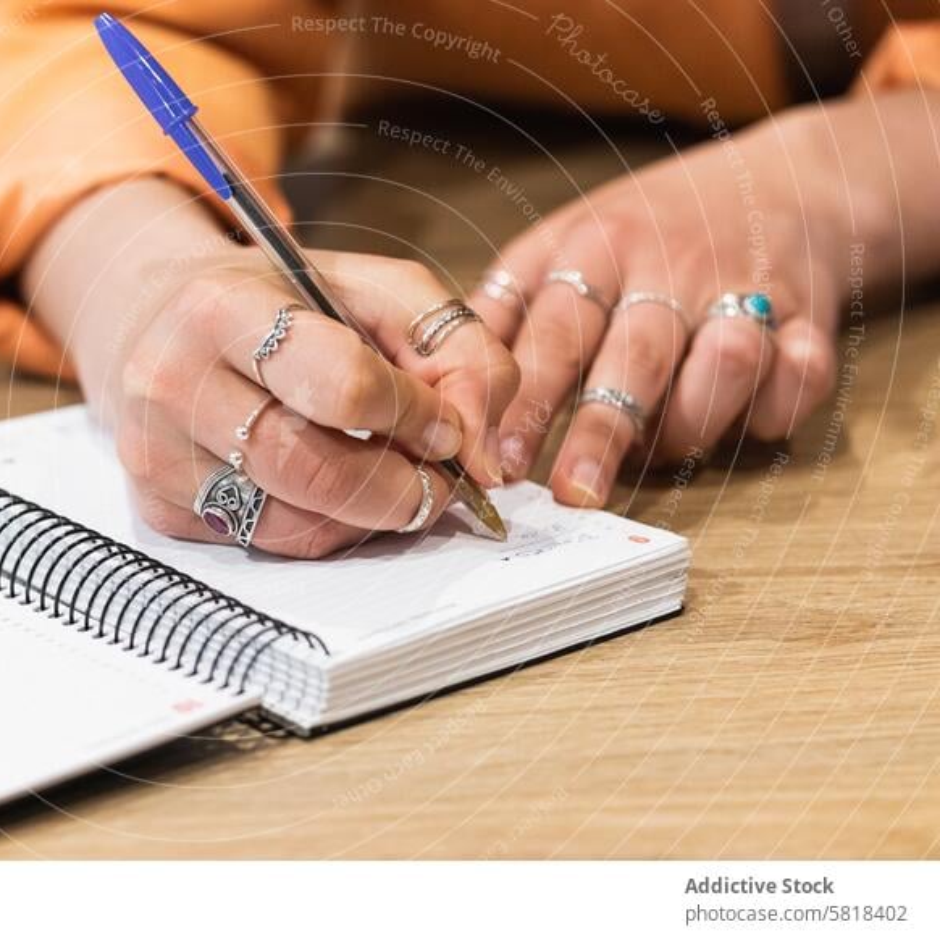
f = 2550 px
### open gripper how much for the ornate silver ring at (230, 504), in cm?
1.9

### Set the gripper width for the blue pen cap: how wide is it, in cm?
0.9

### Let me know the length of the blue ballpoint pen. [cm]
15.5

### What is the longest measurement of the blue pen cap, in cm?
5.3

